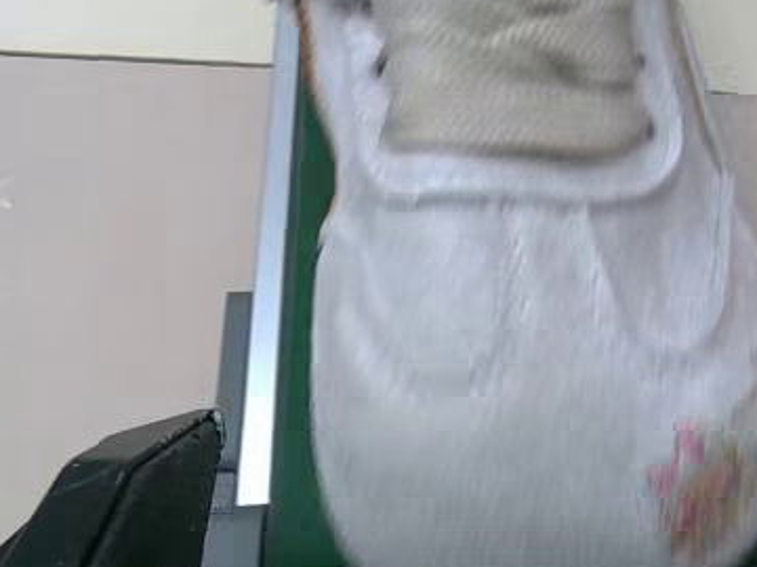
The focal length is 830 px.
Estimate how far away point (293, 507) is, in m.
0.127
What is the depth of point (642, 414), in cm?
10.1
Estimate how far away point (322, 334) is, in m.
0.115
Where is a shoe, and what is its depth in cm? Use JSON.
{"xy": [554, 381], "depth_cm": 9.9}
